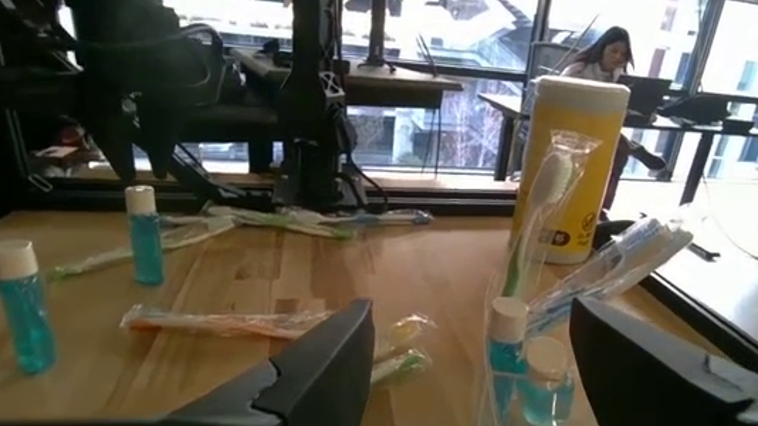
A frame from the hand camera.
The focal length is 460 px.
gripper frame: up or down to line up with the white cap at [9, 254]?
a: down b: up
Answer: a
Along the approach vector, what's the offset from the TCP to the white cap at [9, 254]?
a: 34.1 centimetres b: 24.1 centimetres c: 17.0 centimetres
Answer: c
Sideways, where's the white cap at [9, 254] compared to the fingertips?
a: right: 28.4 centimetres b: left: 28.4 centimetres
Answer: b
